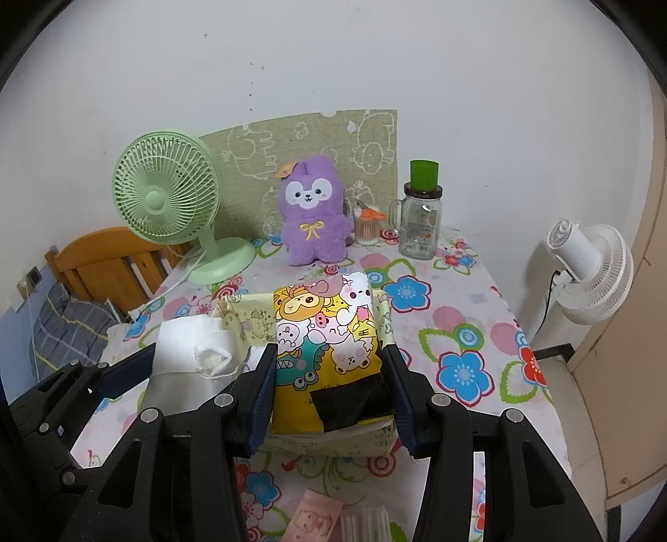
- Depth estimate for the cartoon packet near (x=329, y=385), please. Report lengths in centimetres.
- 9.7 cm
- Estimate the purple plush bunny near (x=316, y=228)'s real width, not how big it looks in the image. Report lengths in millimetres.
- 118 mm
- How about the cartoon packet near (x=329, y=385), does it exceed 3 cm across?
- yes
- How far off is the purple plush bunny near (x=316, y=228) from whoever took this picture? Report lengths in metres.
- 0.469 m
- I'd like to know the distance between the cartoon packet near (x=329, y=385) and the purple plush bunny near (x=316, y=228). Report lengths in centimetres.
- 40.0 cm
